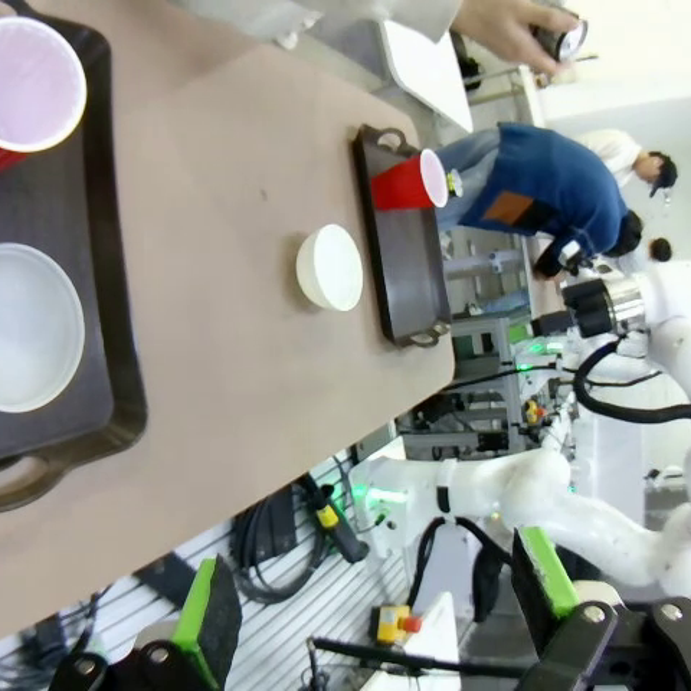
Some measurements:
the red cup at (413,183) width (real) (mm) = 84
